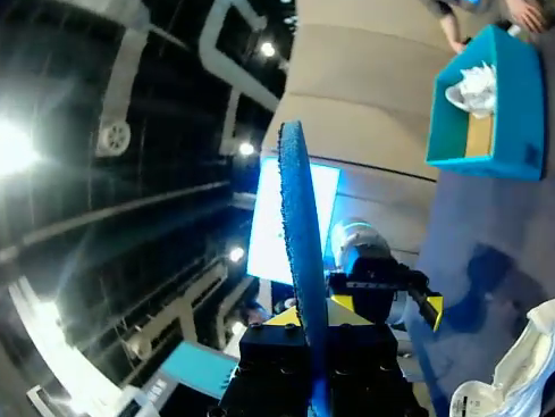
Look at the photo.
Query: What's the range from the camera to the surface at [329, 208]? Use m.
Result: 1.90m
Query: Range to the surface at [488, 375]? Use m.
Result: 0.24m
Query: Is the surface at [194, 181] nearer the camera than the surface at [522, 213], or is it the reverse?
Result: the surface at [522, 213]
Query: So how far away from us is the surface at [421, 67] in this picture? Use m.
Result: 1.71m
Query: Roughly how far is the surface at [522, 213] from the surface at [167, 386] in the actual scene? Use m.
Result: 3.03m
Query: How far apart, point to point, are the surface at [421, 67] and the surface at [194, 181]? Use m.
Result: 4.33m
